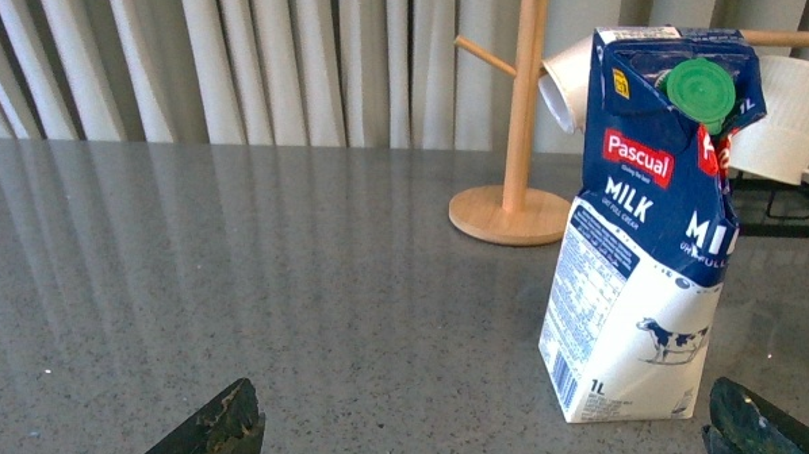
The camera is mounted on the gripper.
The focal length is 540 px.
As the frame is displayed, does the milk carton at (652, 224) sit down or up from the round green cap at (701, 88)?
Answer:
down
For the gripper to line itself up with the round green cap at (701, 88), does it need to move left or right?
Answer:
right
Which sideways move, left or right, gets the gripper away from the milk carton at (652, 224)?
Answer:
left
